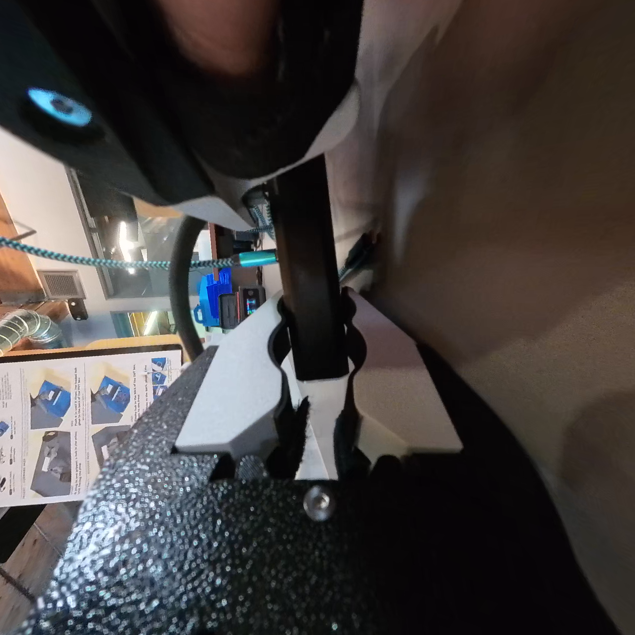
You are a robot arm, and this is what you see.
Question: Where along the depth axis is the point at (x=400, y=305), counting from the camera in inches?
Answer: 4.4 in

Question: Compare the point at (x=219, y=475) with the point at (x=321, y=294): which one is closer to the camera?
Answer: The point at (x=219, y=475)

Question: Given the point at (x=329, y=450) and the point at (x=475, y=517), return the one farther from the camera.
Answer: The point at (x=329, y=450)

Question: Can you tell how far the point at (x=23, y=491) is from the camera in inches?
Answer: 20.8 in

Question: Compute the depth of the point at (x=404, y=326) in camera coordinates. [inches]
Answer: 4.3 in

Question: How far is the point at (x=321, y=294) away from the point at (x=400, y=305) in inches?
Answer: 1.3 in

